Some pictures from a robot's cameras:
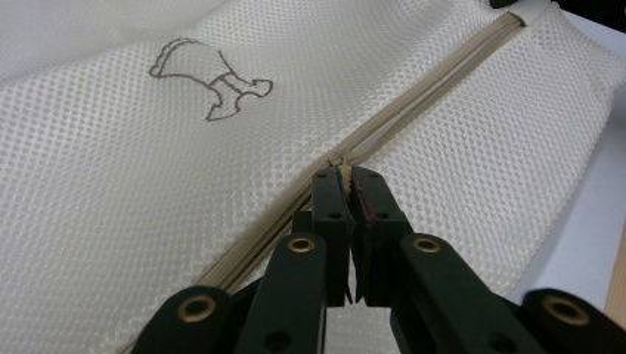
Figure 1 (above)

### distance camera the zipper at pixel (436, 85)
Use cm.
17.9 cm

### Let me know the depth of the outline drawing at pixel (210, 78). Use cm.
22.0 cm

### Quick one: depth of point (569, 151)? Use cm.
18.6 cm

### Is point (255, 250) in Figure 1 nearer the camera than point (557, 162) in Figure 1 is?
yes

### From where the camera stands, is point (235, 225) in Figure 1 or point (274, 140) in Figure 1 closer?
point (235, 225) in Figure 1

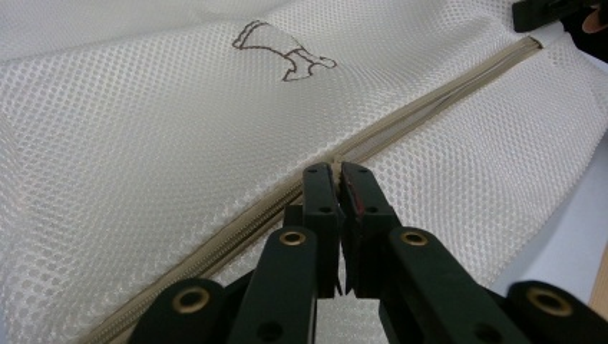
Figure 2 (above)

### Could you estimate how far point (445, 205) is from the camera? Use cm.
16.8 cm

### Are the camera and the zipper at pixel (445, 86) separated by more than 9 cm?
yes

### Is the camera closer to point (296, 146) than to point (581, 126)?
yes

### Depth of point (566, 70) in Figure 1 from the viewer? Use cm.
19.7 cm

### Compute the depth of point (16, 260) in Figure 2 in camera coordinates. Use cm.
12.1 cm

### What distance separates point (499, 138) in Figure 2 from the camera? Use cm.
20.0 cm

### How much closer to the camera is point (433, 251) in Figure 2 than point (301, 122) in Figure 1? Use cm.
10.7 cm

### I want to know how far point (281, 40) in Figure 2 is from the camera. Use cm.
25.8 cm

